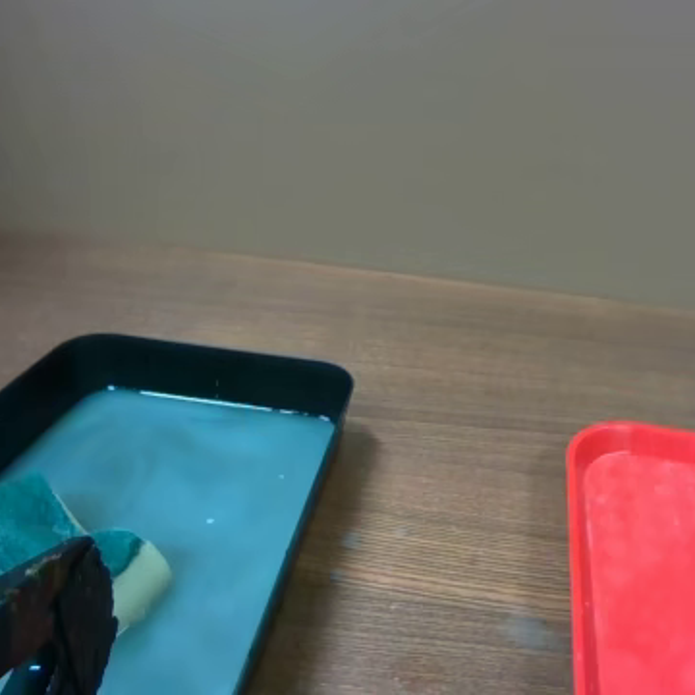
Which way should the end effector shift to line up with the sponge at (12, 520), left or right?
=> left
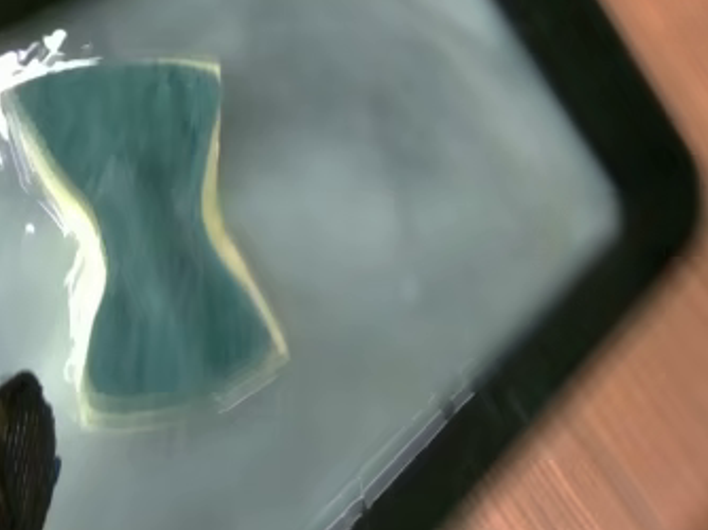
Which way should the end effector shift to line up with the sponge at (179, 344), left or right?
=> left
